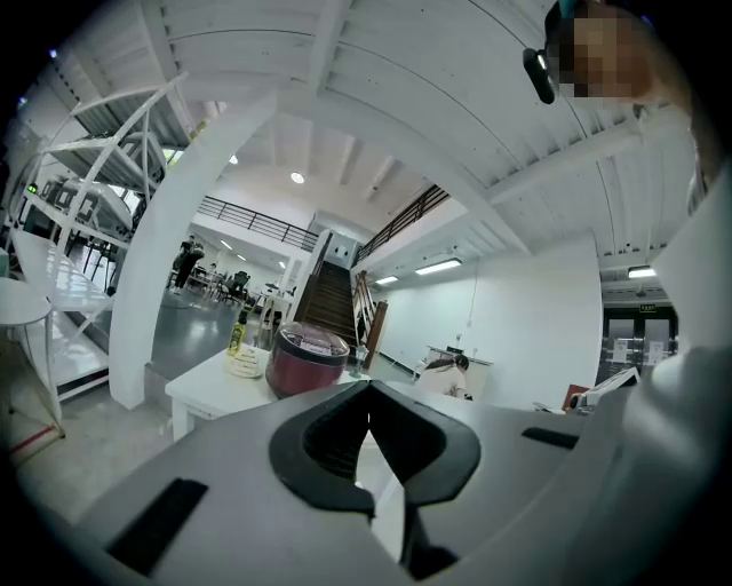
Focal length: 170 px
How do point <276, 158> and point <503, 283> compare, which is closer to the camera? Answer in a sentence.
For point <276, 158> versus point <503, 283>, closer to the camera is point <503, 283>.
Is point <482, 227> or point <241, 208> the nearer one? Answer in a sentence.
Between point <241, 208> and point <482, 227>, the nearer to the camera turns out to be point <482, 227>.
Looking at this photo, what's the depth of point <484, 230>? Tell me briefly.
From the lens, point <484, 230> is about 8 feet away.
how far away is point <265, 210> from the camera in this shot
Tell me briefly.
Judging by eye, point <265, 210> is 20 feet from the camera.
